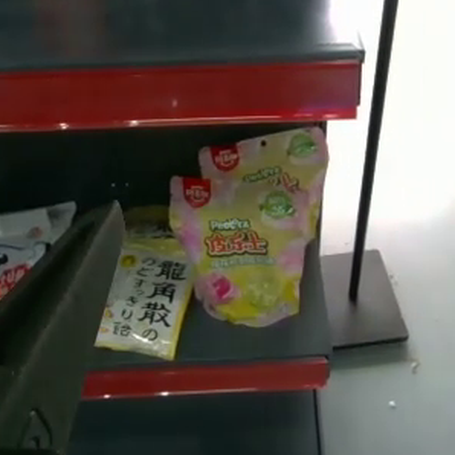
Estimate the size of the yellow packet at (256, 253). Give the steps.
Physical size: about 14.8 cm
Opposite edges: (186, 249), (303, 256)
Size in pixels = sqrt((303 - 186)^2 + (256 - 249)^2) = 117 px
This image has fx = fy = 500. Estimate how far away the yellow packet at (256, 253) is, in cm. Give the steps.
Depth = focal length * physical size / size in pixels = 500 * 14.8 / 117 = 63.2 cm
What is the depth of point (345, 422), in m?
1.13
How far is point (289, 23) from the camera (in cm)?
38.6
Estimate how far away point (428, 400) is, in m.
1.16
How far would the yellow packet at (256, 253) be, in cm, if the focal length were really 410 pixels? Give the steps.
Depth = focal length * physical size / size in pixels = 410 * 14.8 / 117 = 51.9 cm
